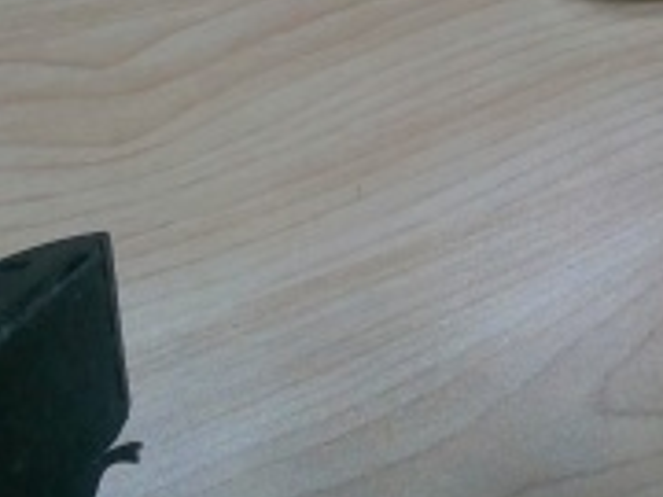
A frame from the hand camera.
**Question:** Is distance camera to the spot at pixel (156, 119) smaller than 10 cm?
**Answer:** No.

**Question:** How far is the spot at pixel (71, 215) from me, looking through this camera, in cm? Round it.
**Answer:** 16

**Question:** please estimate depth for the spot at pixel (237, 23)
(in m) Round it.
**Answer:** 0.20

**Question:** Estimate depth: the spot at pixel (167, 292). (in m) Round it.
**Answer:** 0.15

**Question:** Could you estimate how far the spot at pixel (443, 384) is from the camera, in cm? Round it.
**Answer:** 13

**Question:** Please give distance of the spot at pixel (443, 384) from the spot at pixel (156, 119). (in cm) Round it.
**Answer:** 9

